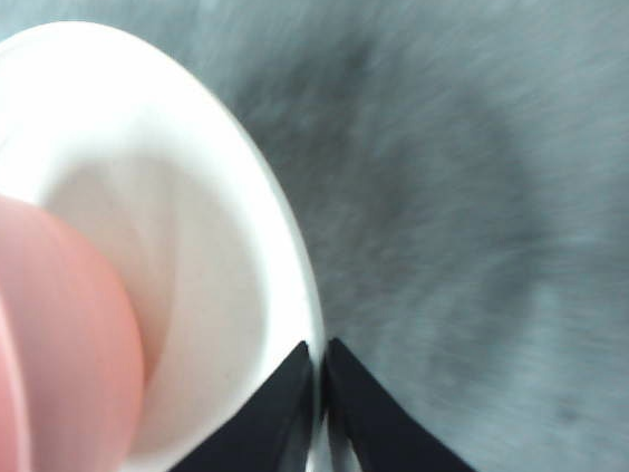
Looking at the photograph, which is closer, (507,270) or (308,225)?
(507,270)

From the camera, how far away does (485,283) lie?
193 mm

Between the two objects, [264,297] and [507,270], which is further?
[507,270]

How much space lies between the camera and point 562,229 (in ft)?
0.597

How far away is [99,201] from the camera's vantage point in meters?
0.174

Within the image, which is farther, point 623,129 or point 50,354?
point 623,129

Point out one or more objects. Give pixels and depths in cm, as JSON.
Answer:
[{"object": "bowl", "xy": [30, 349], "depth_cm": 11.5}]

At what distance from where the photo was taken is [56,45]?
6.29 inches

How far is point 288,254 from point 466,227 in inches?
3.83

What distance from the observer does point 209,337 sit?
152mm

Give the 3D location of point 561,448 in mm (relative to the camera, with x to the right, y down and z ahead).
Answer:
(84, 72, 171)

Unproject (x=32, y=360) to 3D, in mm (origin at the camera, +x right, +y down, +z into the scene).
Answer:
(-64, 28, 115)

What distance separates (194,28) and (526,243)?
0.230 metres

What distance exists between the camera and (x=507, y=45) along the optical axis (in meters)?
0.205

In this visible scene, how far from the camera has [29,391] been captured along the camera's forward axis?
0.113 m

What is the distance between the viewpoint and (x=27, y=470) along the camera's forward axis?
0.366ft

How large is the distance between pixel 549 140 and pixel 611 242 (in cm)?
4.4

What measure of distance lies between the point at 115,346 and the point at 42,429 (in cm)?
3.0
